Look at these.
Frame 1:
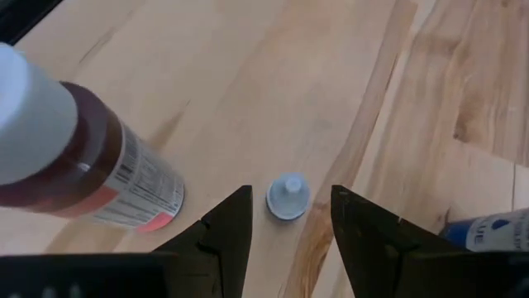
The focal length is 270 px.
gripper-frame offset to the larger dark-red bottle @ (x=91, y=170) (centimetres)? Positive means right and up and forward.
[-5.5, +2.7, -3.6]
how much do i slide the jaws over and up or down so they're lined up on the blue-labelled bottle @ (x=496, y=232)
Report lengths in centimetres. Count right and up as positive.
[+7.6, -1.0]
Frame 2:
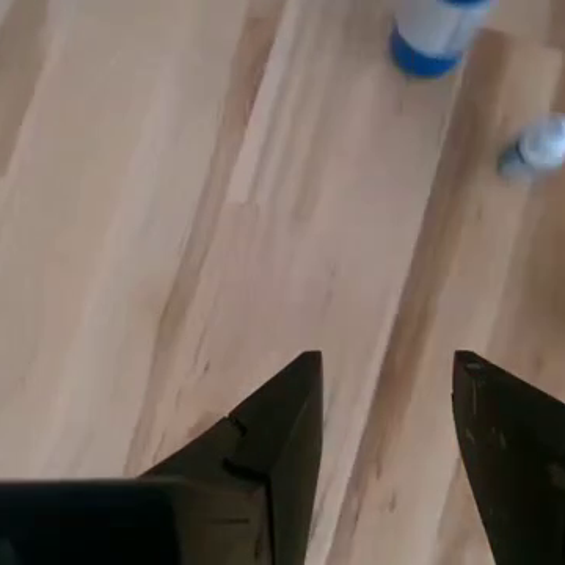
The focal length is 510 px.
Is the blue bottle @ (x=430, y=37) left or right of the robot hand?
right
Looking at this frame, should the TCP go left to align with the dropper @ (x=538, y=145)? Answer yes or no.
no
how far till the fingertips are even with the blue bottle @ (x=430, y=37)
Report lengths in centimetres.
12.2
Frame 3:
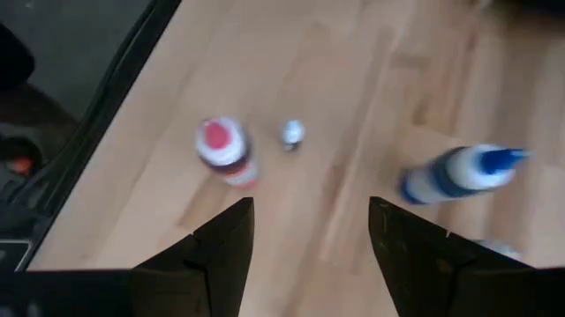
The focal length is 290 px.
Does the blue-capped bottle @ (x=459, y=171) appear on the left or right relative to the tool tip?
right
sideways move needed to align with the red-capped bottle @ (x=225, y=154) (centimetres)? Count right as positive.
-4.7
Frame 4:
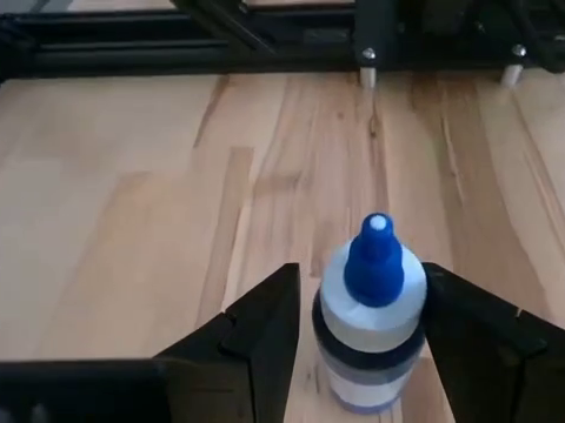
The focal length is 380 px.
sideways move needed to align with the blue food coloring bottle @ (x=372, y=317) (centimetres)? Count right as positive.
+0.1
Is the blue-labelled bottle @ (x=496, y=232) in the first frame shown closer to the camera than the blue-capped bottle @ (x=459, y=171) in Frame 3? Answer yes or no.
yes
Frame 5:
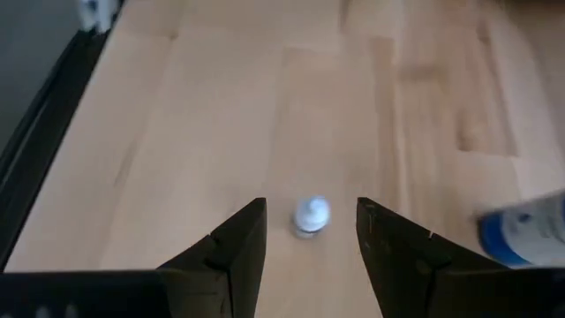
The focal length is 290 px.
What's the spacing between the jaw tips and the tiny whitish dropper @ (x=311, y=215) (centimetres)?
2.9
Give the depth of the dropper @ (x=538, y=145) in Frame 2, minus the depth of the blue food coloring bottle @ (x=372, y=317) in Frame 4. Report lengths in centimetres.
10.2
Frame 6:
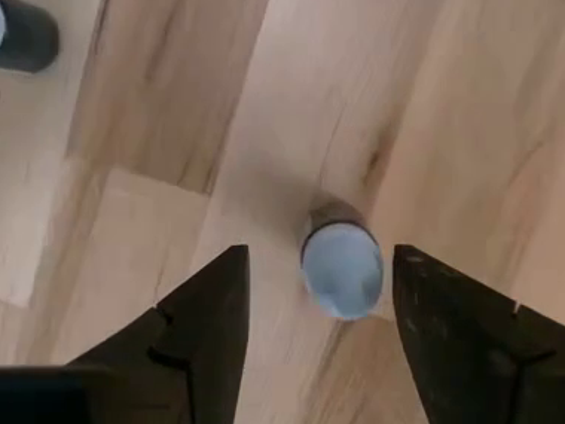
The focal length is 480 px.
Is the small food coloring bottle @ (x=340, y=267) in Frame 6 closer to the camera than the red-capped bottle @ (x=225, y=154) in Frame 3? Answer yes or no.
yes
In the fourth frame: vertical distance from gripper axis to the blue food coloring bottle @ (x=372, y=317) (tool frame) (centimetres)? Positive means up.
-0.3
